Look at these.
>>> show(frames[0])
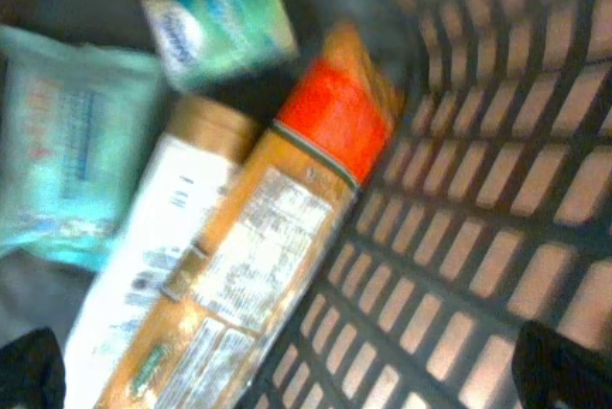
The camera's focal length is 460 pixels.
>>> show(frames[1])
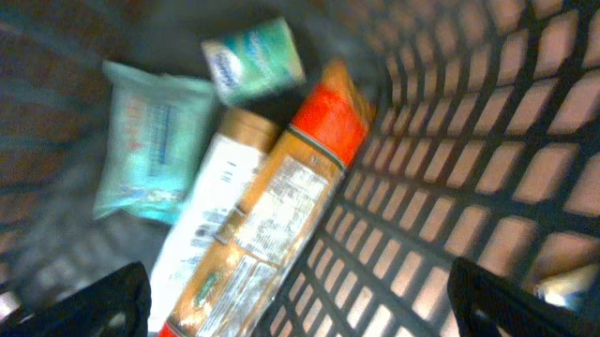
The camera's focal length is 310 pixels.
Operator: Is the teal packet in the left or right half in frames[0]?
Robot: Left
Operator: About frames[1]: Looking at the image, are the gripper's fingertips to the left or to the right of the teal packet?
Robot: Right
